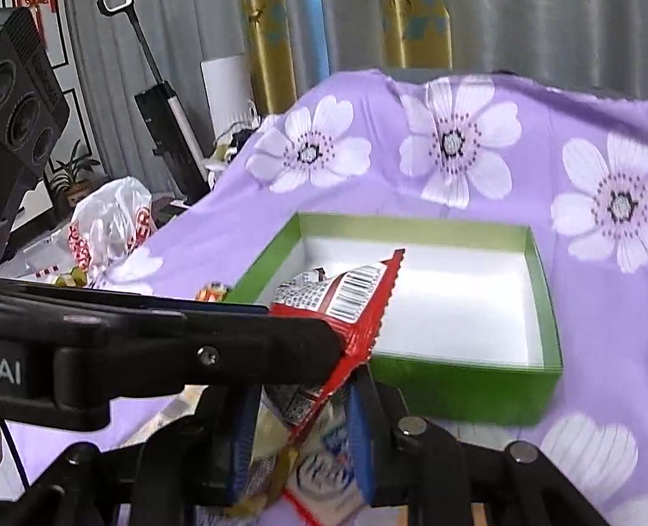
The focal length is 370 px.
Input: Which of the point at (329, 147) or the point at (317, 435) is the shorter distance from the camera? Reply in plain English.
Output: The point at (317, 435) is the nearer one.
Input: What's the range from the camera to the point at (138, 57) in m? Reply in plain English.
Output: Around 1.483 meters.
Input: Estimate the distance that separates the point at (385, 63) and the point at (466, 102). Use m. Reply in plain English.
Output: Approximately 0.598 meters.
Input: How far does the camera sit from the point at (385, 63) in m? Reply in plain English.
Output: About 1.026 meters.
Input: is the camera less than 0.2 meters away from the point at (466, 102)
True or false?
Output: False
